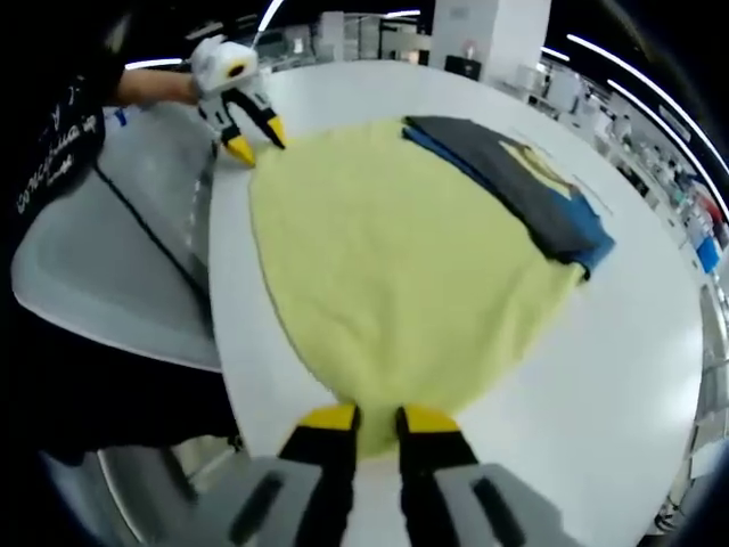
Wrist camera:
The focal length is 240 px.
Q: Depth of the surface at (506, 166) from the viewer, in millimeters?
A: 246
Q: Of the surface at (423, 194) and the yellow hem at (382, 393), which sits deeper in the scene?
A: surface at (423, 194)
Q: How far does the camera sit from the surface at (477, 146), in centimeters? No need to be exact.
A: 27
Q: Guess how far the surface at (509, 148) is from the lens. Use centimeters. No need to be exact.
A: 29
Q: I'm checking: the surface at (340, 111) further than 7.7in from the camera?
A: yes
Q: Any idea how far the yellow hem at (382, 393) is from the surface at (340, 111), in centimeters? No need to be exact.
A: 45
